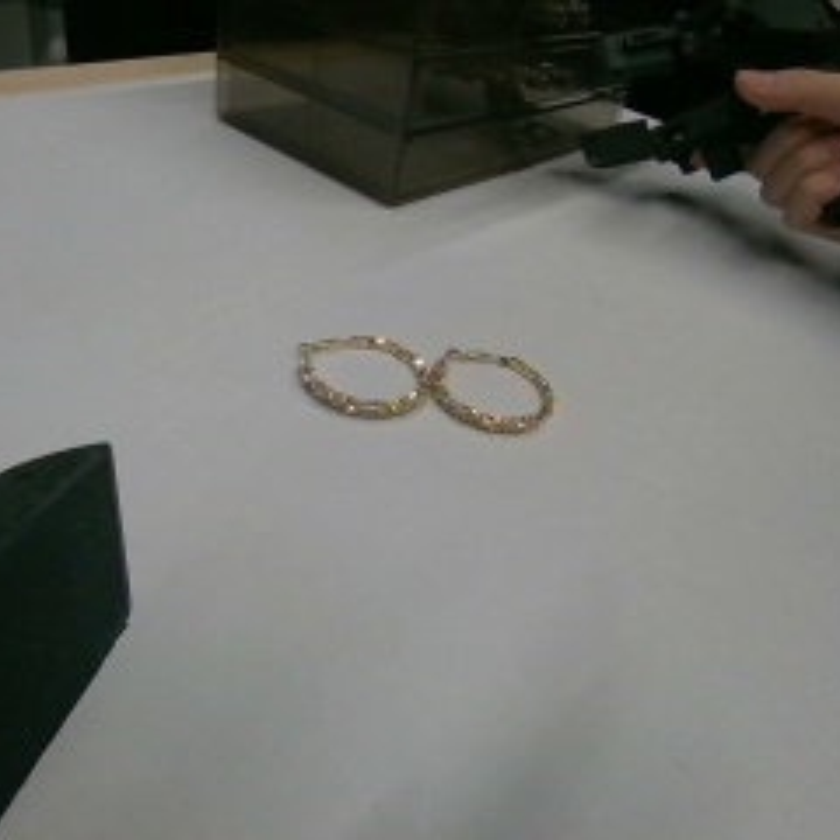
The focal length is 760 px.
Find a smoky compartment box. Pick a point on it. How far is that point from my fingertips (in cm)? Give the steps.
Where the fingertips would meet: at (492, 470), depth ≈ 11.4 cm
Smoky compartment box: at (418, 96), depth ≈ 33.7 cm
Ahead = object depth − fingertip depth = 33.7 − 11.4 = 22.3 cm
Right of the fingertips ≈ -1.4 cm
Down from the fingertips ≈ -15.2 cm
Distance = √(ahead² + right² + down²) = √(22.3² + (-1.4)² + (-15.2)²) = 27.0 cm
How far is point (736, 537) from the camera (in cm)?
23.1
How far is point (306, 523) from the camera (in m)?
0.203
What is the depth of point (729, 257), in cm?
39.9
